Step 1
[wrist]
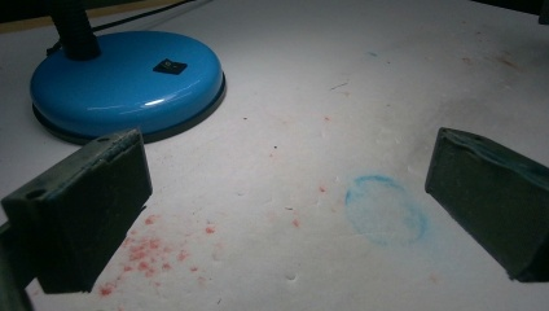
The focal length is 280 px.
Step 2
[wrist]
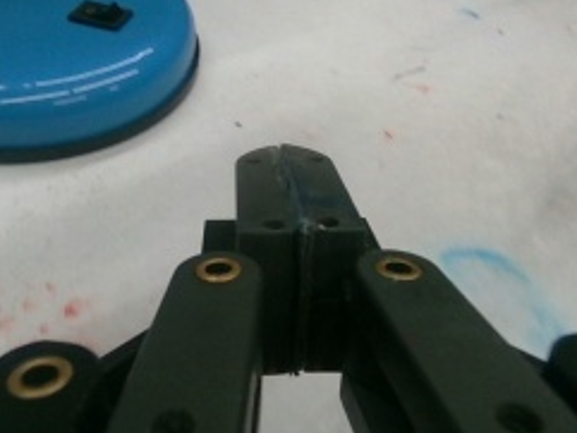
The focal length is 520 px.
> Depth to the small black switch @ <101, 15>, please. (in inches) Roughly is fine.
The distance between the lens and the small black switch @ <101, 15> is 8 inches.
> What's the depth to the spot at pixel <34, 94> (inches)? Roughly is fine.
The z-distance from the camera to the spot at pixel <34, 94> is 7 inches.
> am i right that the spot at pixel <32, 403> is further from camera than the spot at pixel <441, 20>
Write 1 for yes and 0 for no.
0
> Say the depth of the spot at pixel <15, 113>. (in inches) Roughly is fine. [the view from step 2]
The camera is separated from the spot at pixel <15, 113> by 7 inches.
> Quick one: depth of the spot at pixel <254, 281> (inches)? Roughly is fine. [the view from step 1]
The spot at pixel <254, 281> lies at roughly 5 inches from the camera.
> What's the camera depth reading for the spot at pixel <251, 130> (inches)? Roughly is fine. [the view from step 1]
The spot at pixel <251, 130> is at a depth of 8 inches.
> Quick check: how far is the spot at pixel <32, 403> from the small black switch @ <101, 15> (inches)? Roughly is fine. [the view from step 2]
The segment joining the spot at pixel <32, 403> and the small black switch @ <101, 15> has a length of 7 inches.
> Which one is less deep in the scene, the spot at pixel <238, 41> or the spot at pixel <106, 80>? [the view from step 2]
Between the spot at pixel <238, 41> and the spot at pixel <106, 80>, the lens is nearest to the spot at pixel <106, 80>.
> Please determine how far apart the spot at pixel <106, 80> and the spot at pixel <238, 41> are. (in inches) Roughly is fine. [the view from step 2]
Straight-line distance, the spot at pixel <106, 80> to the spot at pixel <238, 41>: 3 inches.
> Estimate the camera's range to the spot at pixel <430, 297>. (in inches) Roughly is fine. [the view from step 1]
The estimated depth of the spot at pixel <430, 297> from the camera is 5 inches.
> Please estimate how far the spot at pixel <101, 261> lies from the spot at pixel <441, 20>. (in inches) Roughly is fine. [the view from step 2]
The distance from the spot at pixel <101, 261> to the spot at pixel <441, 20> is 9 inches.
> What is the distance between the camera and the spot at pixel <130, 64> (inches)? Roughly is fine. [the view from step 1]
The z-distance from the camera to the spot at pixel <130, 64> is 9 inches.
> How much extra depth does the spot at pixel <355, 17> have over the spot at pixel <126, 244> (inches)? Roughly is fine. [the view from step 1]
The depth gap between the spot at pixel <126, 244> and the farther spot at pixel <355, 17> is 10 inches.
